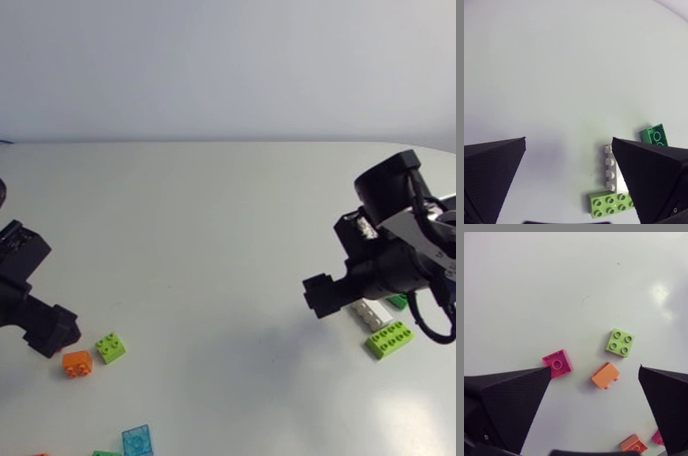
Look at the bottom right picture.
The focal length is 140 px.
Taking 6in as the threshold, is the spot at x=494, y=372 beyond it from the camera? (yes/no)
yes
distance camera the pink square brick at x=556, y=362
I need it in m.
approx. 0.187m
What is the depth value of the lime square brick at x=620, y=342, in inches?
approx. 7.1in
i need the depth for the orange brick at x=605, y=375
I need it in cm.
approx. 16.7cm
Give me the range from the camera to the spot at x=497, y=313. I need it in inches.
approx. 8.9in
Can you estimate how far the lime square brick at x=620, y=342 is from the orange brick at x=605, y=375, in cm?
approx. 4.8cm
